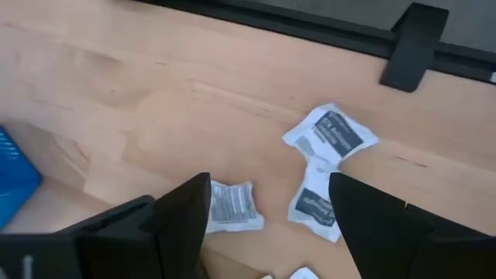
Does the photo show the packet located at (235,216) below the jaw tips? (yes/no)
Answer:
Yes.
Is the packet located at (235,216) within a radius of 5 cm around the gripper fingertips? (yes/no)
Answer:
no
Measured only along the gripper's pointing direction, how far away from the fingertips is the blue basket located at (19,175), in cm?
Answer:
12.4 cm forward.
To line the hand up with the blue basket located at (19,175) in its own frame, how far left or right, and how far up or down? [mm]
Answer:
The gripper should go 240 mm left and 61 mm down.
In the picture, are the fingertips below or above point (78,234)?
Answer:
In the picture, the fingertips are above point (78,234).
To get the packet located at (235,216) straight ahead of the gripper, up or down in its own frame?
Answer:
In gripper coordinates, pointing straight at the packet located at (235,216) requires the gripper to move down.
